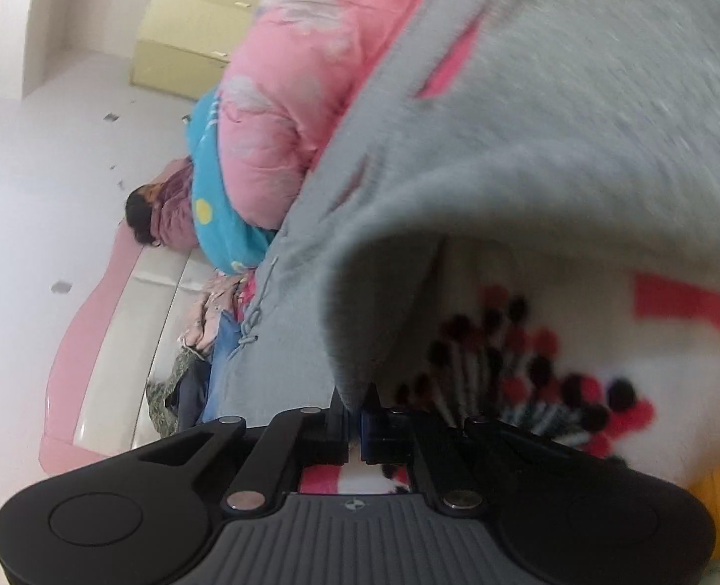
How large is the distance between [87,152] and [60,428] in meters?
1.417

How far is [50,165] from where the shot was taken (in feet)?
4.226

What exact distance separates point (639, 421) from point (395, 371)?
116mm

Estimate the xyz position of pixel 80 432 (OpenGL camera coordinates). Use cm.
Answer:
(-82.7, -40.7, -80.9)

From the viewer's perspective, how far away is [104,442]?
828 millimetres

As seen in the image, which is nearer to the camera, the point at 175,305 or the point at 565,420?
the point at 565,420

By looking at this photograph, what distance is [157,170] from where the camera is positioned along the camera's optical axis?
1.604 meters

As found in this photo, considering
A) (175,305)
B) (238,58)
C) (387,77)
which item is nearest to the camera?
(387,77)

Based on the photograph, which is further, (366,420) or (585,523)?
(366,420)

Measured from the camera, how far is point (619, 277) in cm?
8.8

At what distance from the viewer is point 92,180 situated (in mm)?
1378

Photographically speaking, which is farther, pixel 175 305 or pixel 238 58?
pixel 175 305

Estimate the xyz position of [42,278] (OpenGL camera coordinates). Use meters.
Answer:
(-1.201, 0.066, -1.025)

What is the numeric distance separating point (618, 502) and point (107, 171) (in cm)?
201.0

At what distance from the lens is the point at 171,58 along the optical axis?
5.803 feet

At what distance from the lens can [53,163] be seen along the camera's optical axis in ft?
4.273

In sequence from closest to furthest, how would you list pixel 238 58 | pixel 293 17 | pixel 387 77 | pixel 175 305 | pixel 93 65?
pixel 387 77 → pixel 293 17 → pixel 238 58 → pixel 175 305 → pixel 93 65

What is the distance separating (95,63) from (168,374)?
2620mm

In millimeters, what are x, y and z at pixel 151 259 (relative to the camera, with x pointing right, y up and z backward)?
(-786, 129, -1241)

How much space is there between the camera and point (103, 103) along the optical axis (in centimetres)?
170.0

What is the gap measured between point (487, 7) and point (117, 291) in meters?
1.341

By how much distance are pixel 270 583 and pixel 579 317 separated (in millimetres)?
106

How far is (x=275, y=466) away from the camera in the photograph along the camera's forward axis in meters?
0.067
